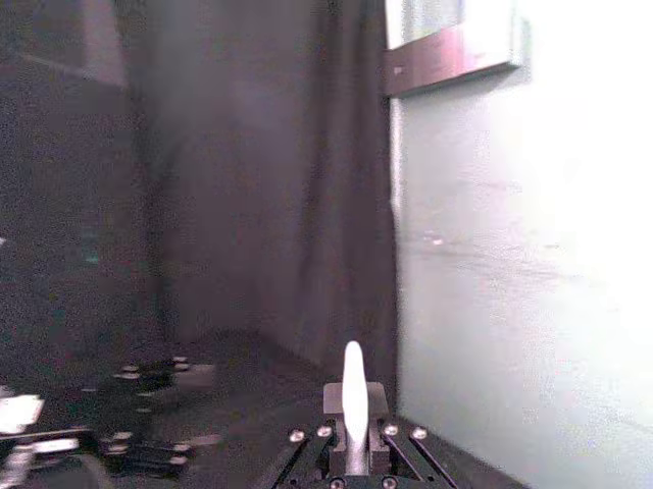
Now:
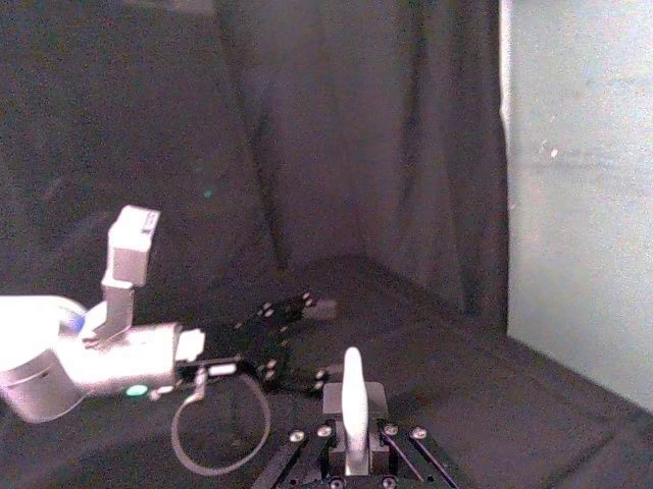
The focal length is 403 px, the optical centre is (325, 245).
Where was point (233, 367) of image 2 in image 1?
[72, 442]
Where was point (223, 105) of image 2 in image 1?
[120, 163]
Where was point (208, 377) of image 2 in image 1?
[36, 456]
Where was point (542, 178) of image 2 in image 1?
[428, 263]
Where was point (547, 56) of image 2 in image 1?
[429, 157]
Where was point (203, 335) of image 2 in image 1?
[40, 402]
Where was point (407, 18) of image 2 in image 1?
[312, 111]
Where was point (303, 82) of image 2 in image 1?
[209, 152]
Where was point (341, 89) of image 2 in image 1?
[246, 164]
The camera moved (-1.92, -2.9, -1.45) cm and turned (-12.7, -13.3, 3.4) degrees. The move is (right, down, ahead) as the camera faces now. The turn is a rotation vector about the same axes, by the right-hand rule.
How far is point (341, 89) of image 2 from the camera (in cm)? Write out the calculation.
Same point in image 1: (246, 164)
Lens distortion: small
Corrected for the turn = (246, 164) rotated by (12.7, 13.3, -3.4) degrees = (331, 70)
Disparity in y = 70 - 89 = -19 px
Pixels from centre = 70 - 245 = -175 px
Depth = (focal length · move down - pixels from centre · move ahead) / disparity = (403 · (-2.9) - (-175) · (-1.45)) / (-19) = (-1168.7 - 253.75) / (-19) = -1422.45 / (-19) = 74.9 cm
